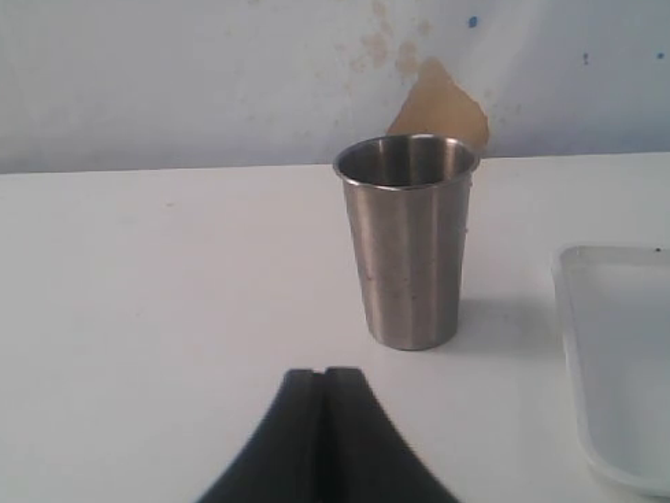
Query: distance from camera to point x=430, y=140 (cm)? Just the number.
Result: 42.1
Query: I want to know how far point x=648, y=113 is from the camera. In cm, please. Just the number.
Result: 70.9
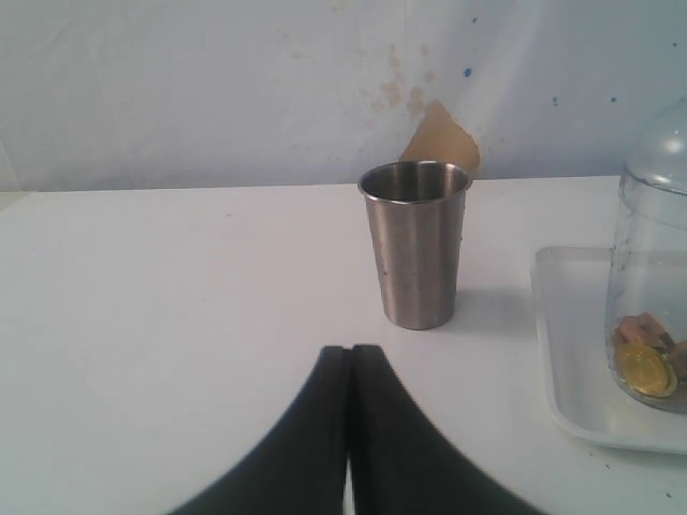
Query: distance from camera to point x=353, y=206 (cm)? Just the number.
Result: 66.2
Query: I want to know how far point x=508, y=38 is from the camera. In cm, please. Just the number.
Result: 65.7
